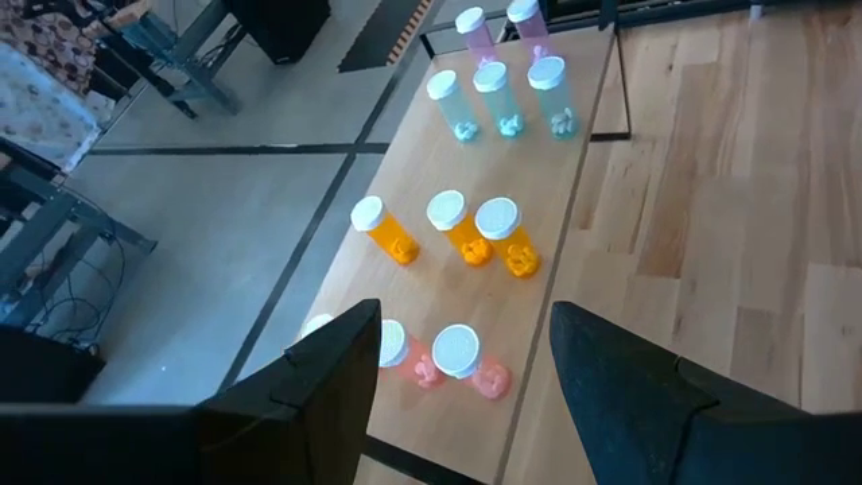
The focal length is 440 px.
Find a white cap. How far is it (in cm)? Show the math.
Position in the image: (455, 354)
Edge pixels: (456, 325), (456, 377)
Span in the image = 377 - 325 = 52 px
Physical span ~ 2.7 cm
Distance from the camera = focal length * physical span / span in the image = 440 * 2.7 / 52 = 22.8 cm
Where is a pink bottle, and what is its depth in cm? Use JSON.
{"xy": [472, 26], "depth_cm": 39.5}
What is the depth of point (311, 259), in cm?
200.3
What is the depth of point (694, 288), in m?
0.389
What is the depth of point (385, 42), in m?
2.783
